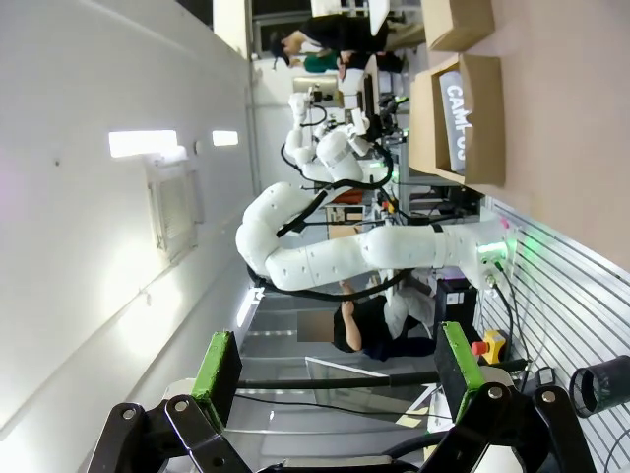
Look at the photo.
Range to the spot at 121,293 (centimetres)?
211.1 centimetres
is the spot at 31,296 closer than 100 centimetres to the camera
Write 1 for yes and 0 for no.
0
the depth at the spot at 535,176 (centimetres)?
48.6 centimetres
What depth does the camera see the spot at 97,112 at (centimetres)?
185.0 centimetres
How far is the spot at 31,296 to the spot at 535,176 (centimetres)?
191.7 centimetres
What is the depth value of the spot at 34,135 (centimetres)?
133.7 centimetres
